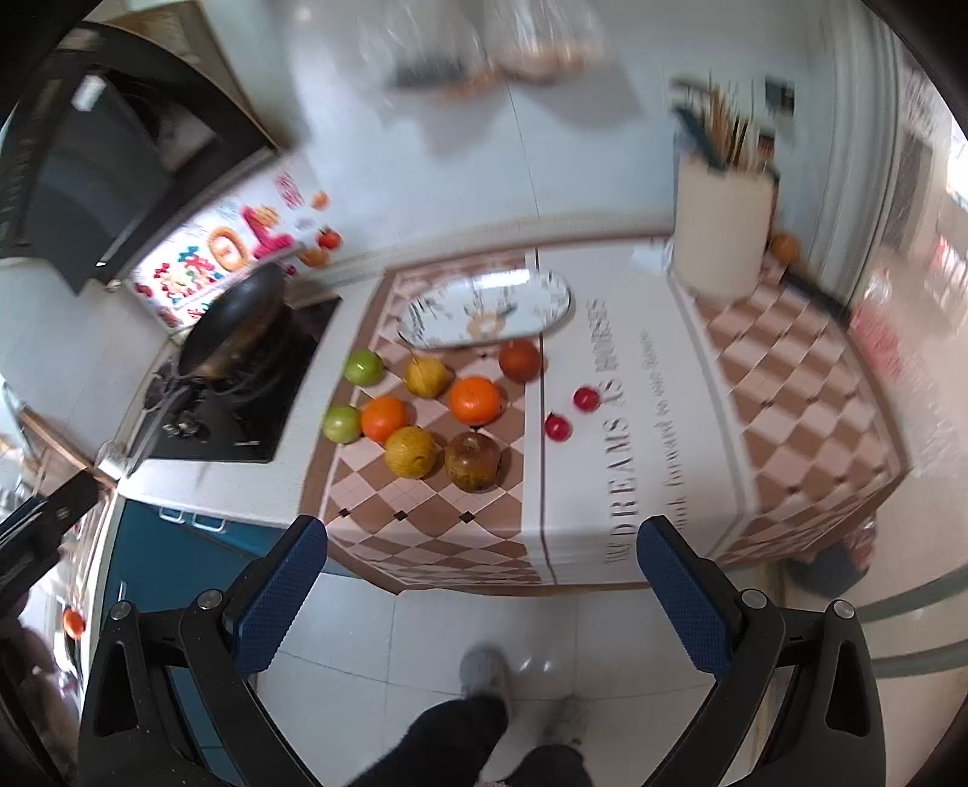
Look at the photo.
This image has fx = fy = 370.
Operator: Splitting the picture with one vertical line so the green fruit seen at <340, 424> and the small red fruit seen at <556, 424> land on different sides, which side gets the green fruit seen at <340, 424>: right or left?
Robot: left
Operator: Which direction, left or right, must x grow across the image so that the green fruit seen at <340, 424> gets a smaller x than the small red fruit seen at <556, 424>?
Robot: right
